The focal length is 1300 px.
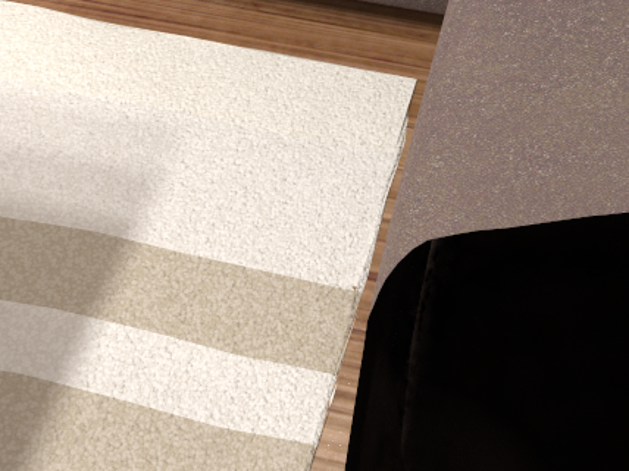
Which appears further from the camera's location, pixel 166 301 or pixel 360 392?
pixel 166 301

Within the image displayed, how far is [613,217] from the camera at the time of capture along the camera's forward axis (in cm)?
122

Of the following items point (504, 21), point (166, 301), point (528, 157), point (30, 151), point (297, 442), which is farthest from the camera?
point (30, 151)

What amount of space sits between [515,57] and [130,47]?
36.3 inches

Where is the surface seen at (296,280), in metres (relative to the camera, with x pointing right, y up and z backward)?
(-0.02, -0.05, -1.54)

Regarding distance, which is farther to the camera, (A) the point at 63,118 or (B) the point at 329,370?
(A) the point at 63,118

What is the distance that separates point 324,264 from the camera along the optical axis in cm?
156

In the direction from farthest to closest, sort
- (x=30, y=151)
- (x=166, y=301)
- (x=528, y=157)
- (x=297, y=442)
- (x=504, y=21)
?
(x=30, y=151) > (x=166, y=301) > (x=297, y=442) > (x=504, y=21) > (x=528, y=157)

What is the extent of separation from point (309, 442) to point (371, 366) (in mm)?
421

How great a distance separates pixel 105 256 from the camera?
1553 millimetres

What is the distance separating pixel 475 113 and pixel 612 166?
107mm

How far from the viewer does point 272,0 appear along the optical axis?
1.88 metres

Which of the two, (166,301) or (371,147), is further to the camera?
(371,147)

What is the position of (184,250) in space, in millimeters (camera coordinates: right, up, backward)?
(-156, -17, -1564)

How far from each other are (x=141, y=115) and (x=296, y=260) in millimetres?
316

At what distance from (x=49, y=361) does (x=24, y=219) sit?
218mm

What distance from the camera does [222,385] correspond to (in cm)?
145

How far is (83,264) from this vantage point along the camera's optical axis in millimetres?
1543

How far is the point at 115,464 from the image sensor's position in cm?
138

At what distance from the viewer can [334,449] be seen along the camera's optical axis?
1.40 m

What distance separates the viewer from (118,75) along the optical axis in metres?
1.76

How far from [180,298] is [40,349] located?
0.17 m

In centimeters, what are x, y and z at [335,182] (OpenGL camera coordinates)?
(3, 7, -164)
